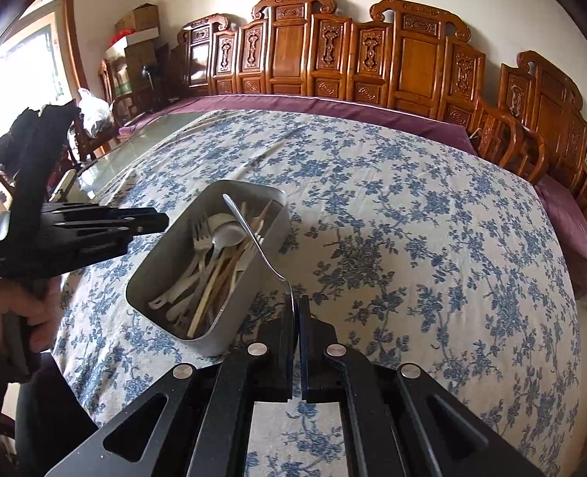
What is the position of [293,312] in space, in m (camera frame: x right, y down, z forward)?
(0.000, 0.034, 0.107)

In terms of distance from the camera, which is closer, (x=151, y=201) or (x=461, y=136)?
(x=151, y=201)

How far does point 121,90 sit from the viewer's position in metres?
1.22

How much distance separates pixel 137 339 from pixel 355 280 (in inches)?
10.68

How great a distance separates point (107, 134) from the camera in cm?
123.2

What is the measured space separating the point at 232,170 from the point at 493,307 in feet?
1.59

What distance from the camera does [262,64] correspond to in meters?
1.14

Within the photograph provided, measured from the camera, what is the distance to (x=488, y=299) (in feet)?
0.74

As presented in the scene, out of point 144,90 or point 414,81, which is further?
point 144,90

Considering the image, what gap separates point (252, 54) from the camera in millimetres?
1117

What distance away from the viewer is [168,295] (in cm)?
24.8

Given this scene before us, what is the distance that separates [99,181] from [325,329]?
0.72m

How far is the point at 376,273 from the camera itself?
26.8cm

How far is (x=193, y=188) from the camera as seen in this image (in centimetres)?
40.4

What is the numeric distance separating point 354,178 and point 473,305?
11.01 inches

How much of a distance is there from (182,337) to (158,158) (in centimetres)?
48.5

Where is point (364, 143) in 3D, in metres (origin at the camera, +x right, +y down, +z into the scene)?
(0.157, -0.214, 0.486)

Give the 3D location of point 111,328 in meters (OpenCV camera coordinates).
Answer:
(-0.237, 0.115, 0.226)

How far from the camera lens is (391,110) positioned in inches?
37.67

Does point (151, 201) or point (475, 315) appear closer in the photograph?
point (475, 315)

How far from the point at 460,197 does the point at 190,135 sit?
68.0 cm

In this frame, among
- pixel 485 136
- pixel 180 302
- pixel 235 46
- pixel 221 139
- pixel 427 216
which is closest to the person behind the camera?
pixel 180 302

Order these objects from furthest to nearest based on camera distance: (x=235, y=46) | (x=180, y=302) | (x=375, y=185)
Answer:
(x=235, y=46) > (x=375, y=185) > (x=180, y=302)
